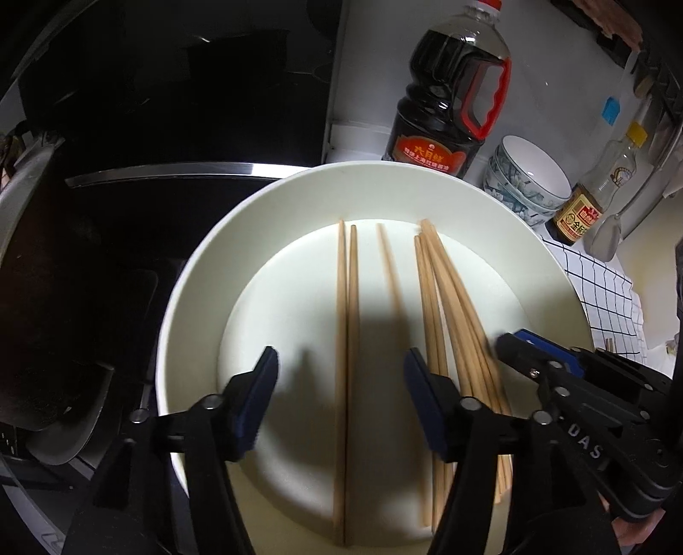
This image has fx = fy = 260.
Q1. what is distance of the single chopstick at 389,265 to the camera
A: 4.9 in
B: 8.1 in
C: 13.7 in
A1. B

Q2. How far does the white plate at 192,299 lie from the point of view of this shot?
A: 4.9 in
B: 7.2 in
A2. A

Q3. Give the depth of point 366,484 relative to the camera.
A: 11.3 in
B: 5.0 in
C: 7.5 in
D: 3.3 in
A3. B

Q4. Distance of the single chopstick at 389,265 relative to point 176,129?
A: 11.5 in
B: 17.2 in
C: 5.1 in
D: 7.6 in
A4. A

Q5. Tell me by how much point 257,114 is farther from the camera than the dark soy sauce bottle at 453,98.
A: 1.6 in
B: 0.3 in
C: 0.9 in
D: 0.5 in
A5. A

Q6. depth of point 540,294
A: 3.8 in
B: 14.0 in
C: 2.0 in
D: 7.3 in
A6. D

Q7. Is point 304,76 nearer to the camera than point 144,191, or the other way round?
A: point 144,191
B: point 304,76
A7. B

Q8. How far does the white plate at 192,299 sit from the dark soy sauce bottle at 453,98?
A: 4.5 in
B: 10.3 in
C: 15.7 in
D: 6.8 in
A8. B

